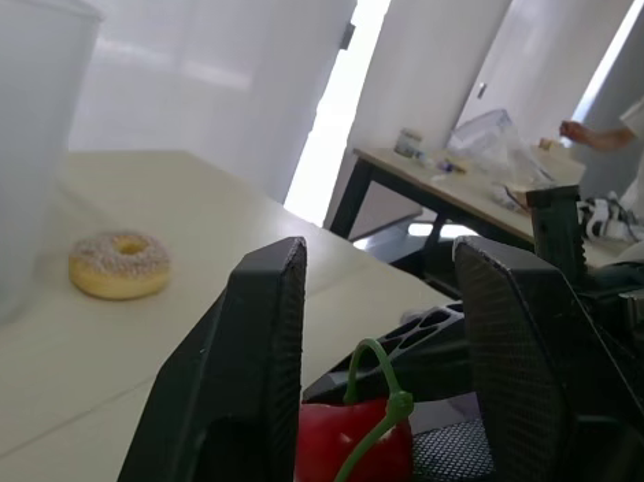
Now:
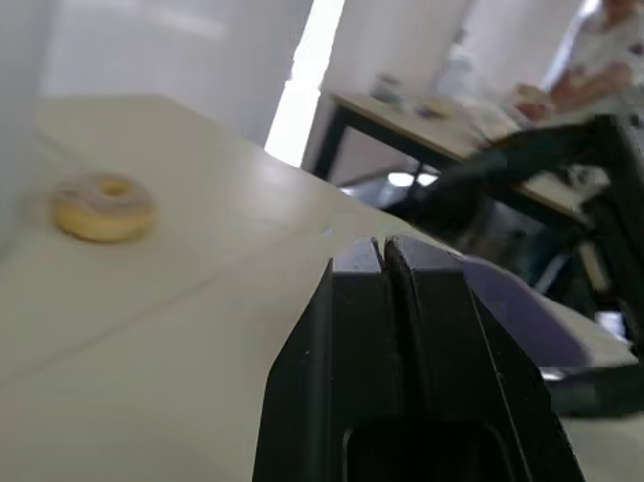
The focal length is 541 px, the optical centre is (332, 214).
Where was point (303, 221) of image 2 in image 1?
[318, 279]
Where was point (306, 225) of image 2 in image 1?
[320, 283]
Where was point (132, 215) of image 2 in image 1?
[146, 274]
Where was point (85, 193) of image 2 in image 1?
[101, 252]
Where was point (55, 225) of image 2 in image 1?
[70, 283]
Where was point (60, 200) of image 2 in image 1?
[77, 259]
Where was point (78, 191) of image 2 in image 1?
[95, 249]
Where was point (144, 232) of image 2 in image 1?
[158, 290]
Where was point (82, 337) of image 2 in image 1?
[89, 400]
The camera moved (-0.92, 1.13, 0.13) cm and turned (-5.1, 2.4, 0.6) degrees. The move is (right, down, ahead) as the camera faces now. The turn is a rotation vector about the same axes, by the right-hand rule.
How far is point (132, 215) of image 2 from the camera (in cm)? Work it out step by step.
In image 1: (146, 274)
Lens distortion: small
Without the rotation = (146, 274) rotated by (5.1, -2.4, -0.6) degrees = (122, 228)
Disparity in y = 228 − 215 = 13 px
Pixels from centre = 228 − 214 = 14 px
Depth = (focal length × move down − pixels from centre × move ahead) / disparity = (541 × 1.13 − 14 × 0.13) / 13 = (611.33 − 1.82) / 13 = 609.51 / 13 = 46.9 cm
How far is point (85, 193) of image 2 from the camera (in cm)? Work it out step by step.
In image 1: (101, 252)
Lens distortion: small
Without the rotation = (101, 252) rotated by (5.1, -2.4, -0.6) degrees = (74, 207)
Disparity in y = 207 − 193 = 14 px
Pixels from centre = 207 − 214 = -7 px
Depth = (focal length × move down − pixels from centre × move ahead) / disparity = (541 × 1.13 − (-7) × 0.13) / 14 = (611.33 − (-0.91)) / 14 = 612.24 / 14 = 43.7 cm
